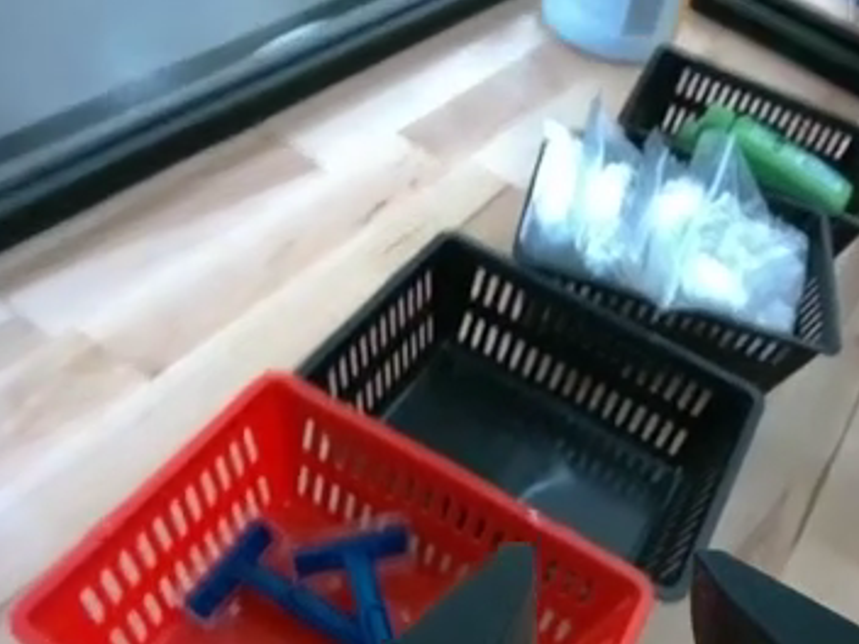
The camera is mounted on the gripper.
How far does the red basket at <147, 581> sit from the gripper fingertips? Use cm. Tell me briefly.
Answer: 19.7cm, roughly.
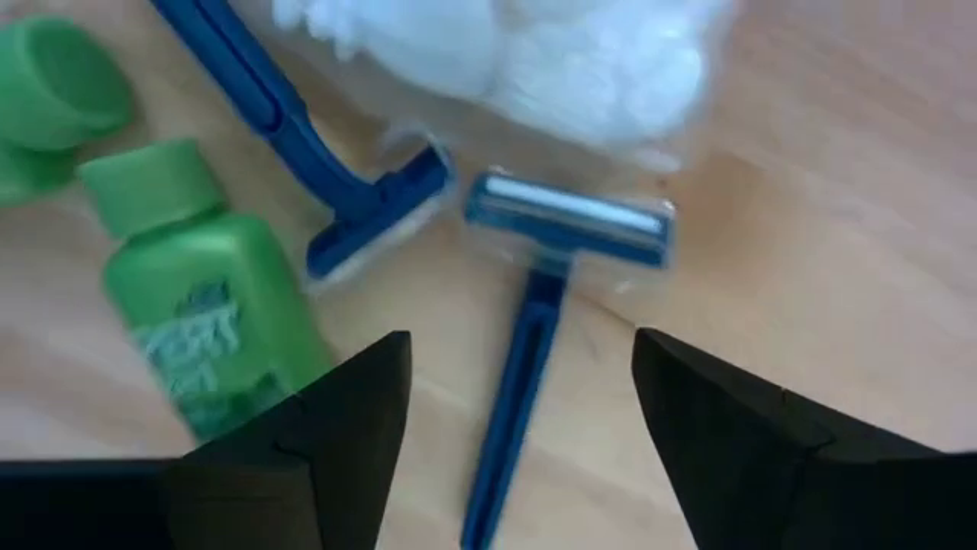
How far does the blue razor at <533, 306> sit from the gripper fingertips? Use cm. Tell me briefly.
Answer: 1.5cm, roughly.
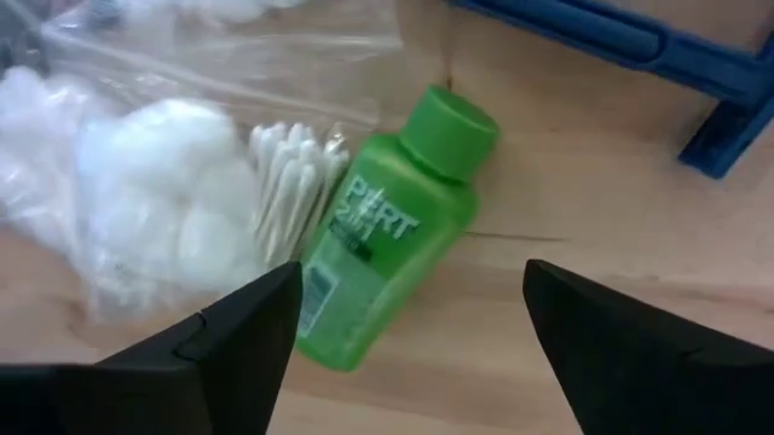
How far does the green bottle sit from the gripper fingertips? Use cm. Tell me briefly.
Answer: 1.7cm, roughly.
